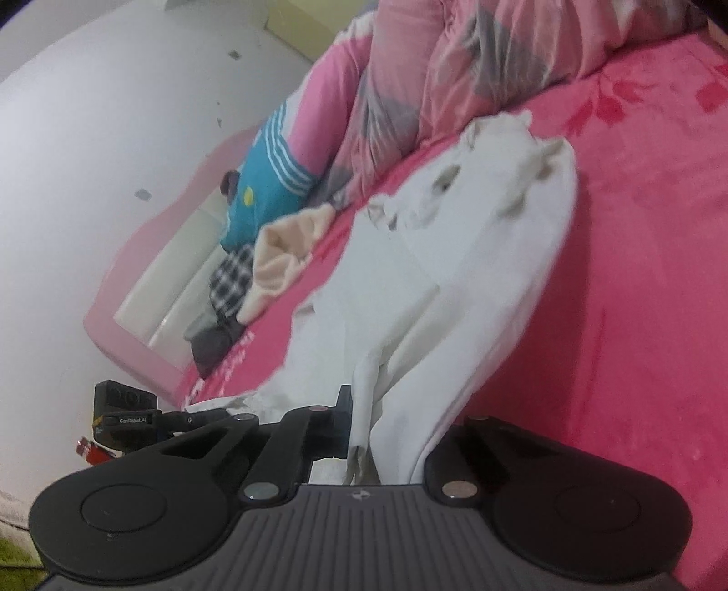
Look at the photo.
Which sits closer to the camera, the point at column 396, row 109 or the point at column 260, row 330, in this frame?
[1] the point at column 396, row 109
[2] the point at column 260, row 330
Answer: 1
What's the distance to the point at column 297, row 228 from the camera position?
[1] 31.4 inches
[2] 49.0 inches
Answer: 1
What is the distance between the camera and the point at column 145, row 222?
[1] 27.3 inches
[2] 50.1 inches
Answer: 2
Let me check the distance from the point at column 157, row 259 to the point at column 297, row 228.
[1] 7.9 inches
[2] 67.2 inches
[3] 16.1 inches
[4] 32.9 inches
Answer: 4
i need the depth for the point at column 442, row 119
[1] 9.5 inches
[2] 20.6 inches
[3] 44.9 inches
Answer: 2
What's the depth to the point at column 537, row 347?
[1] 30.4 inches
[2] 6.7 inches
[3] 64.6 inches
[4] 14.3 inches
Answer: 2
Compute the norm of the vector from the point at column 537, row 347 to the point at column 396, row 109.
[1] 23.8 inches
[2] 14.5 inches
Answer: 1
